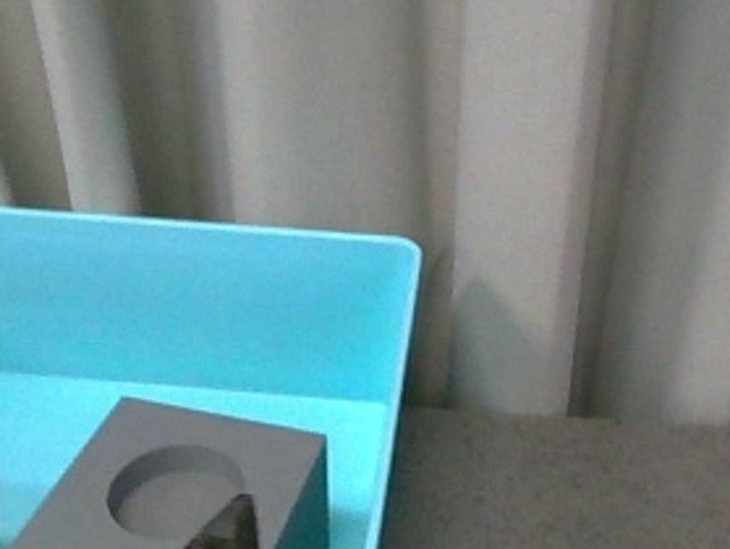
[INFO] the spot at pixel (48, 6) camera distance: 0.47 meters.
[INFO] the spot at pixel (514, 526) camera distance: 0.48 meters.
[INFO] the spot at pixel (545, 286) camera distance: 0.52 meters.
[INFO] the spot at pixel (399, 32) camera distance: 0.49 meters.
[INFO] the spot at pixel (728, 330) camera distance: 0.53 meters.
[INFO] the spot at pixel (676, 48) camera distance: 0.48 meters.
